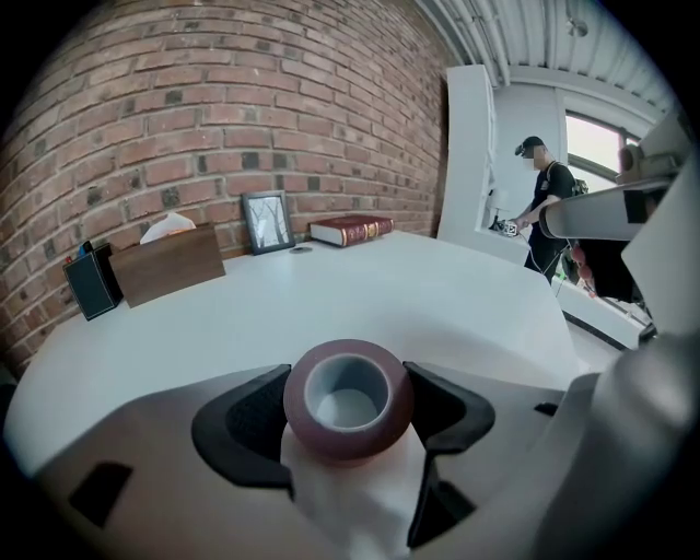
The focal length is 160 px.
Operator: Please report the distance between the lens and the spot at pixel [385, 158].
Robot: approximately 59.7 cm
Operator: The spot at pixel [290, 133] — depth?
Robot: approximately 34.1 cm
Operator: How far from the camera would you say the spot at pixel [289, 336] is?
Robot: approximately 15.6 cm
